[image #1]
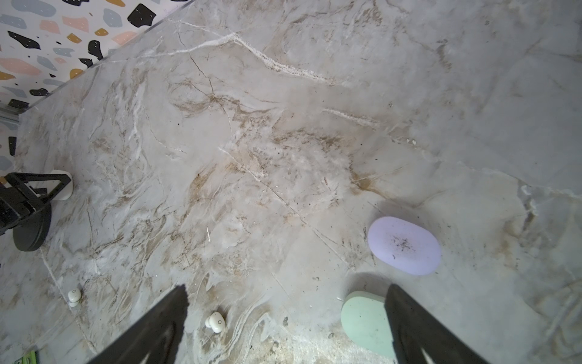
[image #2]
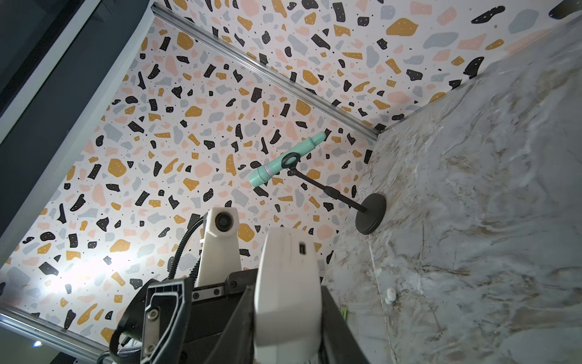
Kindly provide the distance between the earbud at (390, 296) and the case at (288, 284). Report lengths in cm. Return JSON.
{"result_cm": 38.2}
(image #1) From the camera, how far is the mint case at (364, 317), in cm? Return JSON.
{"result_cm": 18.2}
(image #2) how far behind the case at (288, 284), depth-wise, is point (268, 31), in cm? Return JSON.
{"result_cm": 55.7}
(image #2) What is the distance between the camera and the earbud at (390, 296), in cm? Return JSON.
{"result_cm": 37.2}
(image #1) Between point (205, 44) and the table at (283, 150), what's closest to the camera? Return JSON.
{"result": "table at (283, 150)"}
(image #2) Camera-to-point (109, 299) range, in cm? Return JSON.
{"result_cm": 66.2}
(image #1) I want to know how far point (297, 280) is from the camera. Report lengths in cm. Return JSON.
{"result_cm": 23.4}
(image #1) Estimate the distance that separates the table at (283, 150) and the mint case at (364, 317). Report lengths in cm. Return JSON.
{"result_cm": 18.7}
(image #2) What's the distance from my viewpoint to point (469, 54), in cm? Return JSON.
{"result_cm": 43.5}
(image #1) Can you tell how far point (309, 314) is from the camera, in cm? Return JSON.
{"result_cm": 22.4}
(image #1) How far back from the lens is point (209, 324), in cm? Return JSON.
{"result_cm": 25.3}
